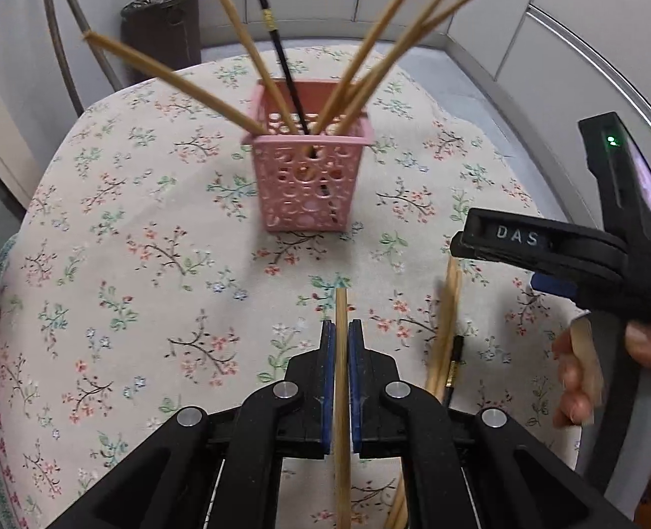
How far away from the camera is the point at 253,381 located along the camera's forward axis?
198mm

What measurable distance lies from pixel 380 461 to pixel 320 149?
8.12 inches

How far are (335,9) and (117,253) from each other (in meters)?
1.125

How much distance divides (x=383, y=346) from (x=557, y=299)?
0.187 m

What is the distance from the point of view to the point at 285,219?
238 mm

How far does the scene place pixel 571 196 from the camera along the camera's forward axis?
61.0 cm

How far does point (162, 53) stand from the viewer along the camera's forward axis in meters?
0.667

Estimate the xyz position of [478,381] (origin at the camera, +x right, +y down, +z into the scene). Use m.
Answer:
(0.116, 0.092, 0.204)

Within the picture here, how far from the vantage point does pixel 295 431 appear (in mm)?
70

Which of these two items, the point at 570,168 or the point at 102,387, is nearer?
the point at 102,387

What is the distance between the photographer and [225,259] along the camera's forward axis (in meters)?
0.237

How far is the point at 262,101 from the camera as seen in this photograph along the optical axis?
7.54 inches

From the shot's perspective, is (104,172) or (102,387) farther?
(104,172)

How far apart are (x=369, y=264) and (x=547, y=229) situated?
145 mm

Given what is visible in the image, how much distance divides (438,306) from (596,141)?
16.8cm

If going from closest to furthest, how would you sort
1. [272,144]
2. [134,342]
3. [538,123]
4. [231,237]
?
1. [272,144]
2. [134,342]
3. [231,237]
4. [538,123]

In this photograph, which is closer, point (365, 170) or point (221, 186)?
point (221, 186)

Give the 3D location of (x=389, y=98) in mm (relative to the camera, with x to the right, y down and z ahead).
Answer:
(78, -208, 340)

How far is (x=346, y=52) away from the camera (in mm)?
379

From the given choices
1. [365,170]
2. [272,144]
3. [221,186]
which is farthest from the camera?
[365,170]

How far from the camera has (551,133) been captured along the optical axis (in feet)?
2.045

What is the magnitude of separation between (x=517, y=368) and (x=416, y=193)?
0.609ft

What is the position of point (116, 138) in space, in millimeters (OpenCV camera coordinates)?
(-259, -150, 289)
